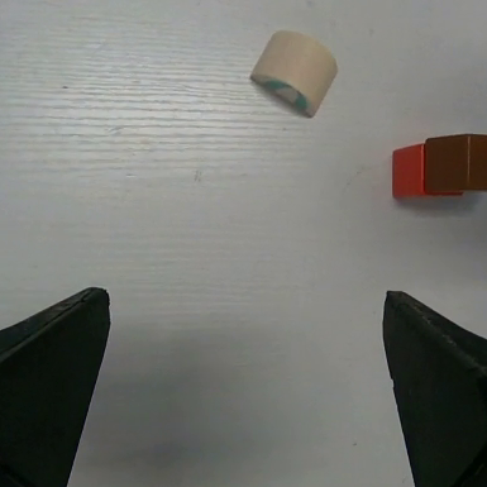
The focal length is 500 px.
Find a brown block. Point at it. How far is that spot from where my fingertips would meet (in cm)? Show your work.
Where the fingertips would meet: at (243, 301), depth ≈ 14.9 cm
Brown block: at (480, 163), depth ≈ 26.2 cm
Forward = object depth − fingertip depth = 26.2 − 14.9 = 11.3 cm
Right of the fingertips ≈ 12.1 cm
Down from the fingertips ≈ -6.0 cm
Distance = √(forward² + right² + down²) = √(11.3² + 12.1² + (-6.0)²) = 17.6 cm
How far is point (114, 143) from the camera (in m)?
0.26
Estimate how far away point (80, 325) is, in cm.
12.7
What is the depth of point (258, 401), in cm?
29.4
